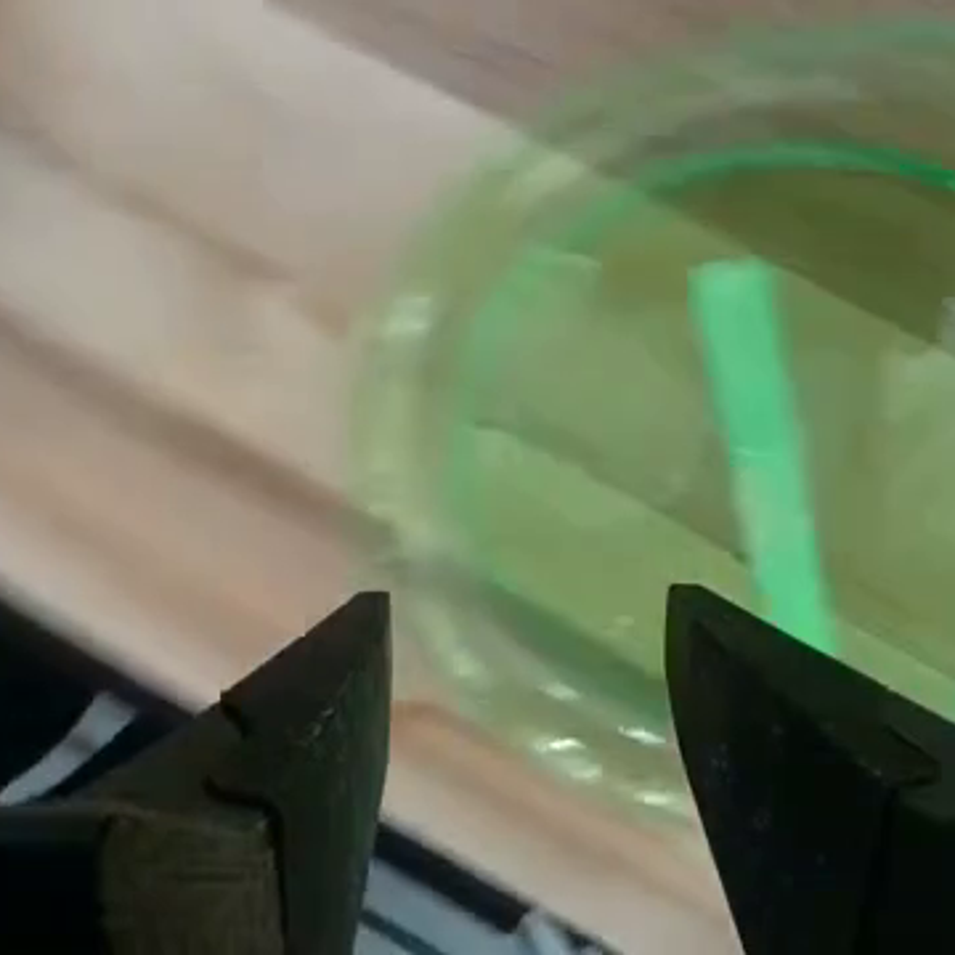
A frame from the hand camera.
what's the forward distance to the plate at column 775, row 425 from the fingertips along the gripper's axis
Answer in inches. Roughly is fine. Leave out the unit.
2

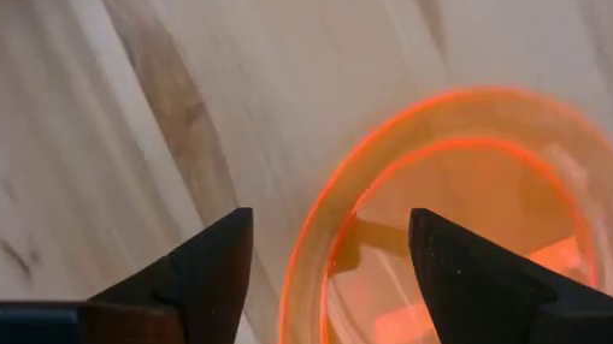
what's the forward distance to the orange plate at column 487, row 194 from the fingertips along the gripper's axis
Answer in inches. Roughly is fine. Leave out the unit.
2

